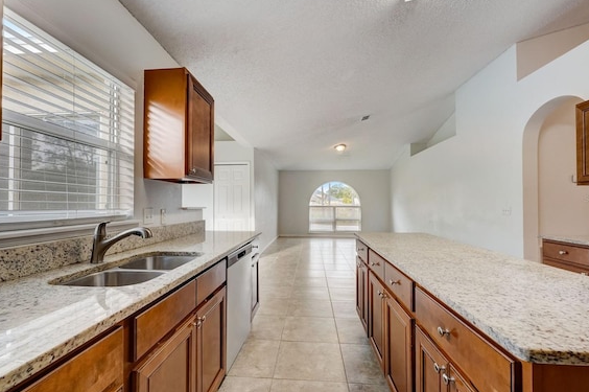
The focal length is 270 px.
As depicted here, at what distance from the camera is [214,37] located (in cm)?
214

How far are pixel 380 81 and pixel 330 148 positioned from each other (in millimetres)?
3378

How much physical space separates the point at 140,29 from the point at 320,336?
111 inches

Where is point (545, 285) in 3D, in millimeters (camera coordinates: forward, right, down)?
(1020, 917, 329)

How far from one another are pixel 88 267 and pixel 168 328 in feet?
1.75

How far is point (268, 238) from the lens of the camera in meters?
7.23

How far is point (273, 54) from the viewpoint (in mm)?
2575

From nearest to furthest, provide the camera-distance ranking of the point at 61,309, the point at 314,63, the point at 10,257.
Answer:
the point at 61,309 → the point at 10,257 → the point at 314,63

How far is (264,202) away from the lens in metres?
6.76

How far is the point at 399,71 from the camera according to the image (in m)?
3.36

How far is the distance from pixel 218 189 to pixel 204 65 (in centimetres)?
343

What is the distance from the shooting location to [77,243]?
4.32 feet

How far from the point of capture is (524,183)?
10.1 feet

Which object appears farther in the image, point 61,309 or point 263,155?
point 263,155

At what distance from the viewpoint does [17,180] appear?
109 centimetres

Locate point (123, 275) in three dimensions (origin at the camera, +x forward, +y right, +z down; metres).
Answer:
(1.35, -0.87, 0.40)

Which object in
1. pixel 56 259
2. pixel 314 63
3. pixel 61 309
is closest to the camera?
pixel 61 309

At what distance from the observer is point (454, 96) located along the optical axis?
15.3ft

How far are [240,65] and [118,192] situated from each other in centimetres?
166

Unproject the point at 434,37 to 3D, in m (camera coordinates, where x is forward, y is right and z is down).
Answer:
(2.77, 1.39, -1.58)

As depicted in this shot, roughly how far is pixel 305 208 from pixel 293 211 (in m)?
0.40

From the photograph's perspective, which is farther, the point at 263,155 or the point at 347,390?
the point at 263,155

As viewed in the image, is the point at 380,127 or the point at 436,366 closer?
the point at 436,366
